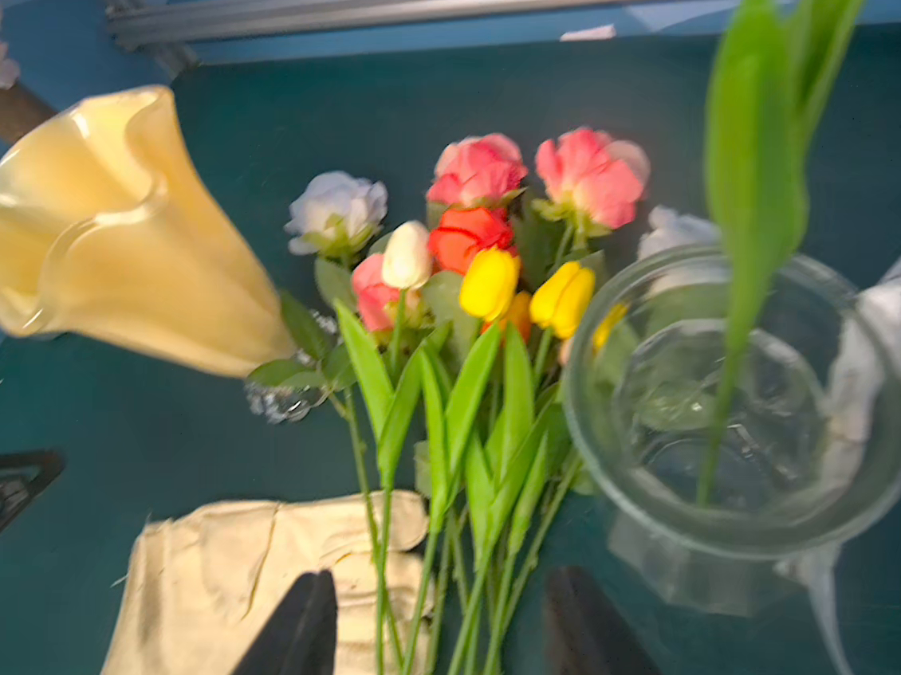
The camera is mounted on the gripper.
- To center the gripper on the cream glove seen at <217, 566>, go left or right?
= left
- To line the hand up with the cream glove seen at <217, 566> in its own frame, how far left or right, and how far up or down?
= 15.6 centimetres to the left, 24.6 centimetres down
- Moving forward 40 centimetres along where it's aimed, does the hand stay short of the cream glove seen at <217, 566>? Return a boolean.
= False
